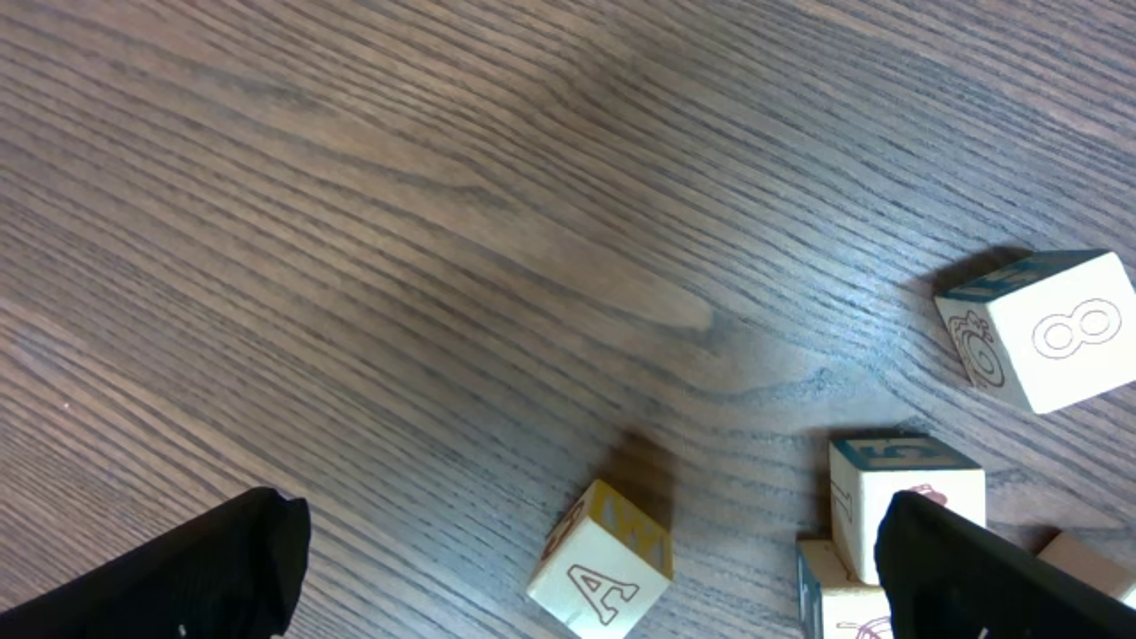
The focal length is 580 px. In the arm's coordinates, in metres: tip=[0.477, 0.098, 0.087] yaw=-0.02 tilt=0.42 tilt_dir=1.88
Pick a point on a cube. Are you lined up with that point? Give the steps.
Cube: at (1039, 320)
Spot straight below the gripper: (609, 409)
Gap right in the image ≈ 0.105 m
Gap up in the image ≈ 0.033 m
Image right, in the arm's axes = (cos(yaw), sin(yaw)) = (cos(-0.02), sin(-0.02)) = (1.000, -0.020)
Image up, in the arm's axes = (-sin(yaw), cos(yaw)) = (0.020, 1.000)
Move = gap right · image right + gap up · image up = 0.105 · (1.000, -0.020) + 0.033 · (0.020, 1.000) = (0.106, 0.031) m
Goal = tip + move = (0.477, 0.098) + (0.106, 0.031) = (0.583, 0.129) m
Length of the move = √(0.106² + 0.031²) = 0.110 m
Lined up (within 0.02 m)? 0.110 ≥ 0.02, so no
